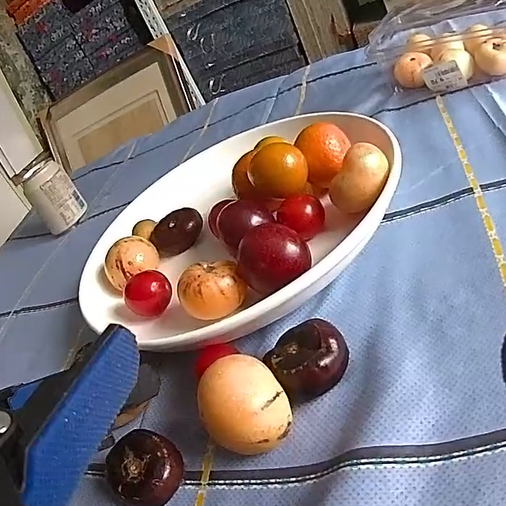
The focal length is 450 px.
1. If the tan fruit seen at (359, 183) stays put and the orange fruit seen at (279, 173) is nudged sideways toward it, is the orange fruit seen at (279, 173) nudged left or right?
right
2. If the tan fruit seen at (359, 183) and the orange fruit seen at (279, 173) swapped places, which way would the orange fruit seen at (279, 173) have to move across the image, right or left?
right
